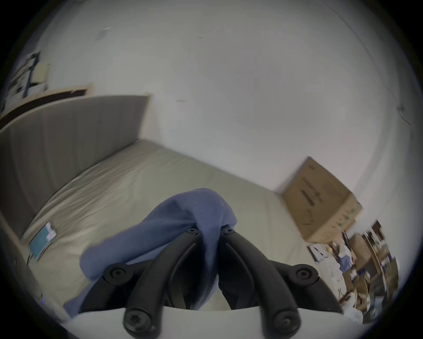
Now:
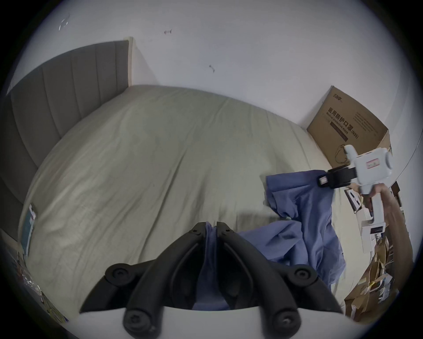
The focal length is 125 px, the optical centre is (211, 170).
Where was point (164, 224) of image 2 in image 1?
hidden
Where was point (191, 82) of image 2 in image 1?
[190, 150]
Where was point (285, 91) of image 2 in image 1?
[265, 164]
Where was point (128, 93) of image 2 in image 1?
[138, 147]
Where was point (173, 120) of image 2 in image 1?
[173, 191]
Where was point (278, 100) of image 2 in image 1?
[258, 172]
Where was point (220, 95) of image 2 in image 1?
[211, 165]
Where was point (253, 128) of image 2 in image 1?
[231, 201]
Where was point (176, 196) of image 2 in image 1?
hidden
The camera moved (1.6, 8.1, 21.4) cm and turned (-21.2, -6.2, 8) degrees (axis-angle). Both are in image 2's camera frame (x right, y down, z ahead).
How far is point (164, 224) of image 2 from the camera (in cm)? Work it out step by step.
Same point in image 1: hidden, so can't triangulate
Depth ≈ 20.8 cm
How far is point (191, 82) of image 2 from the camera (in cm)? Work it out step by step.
Same point in image 1: (190, 150)
Lens distortion: too large to triangulate
Depth ≈ 70.4 cm
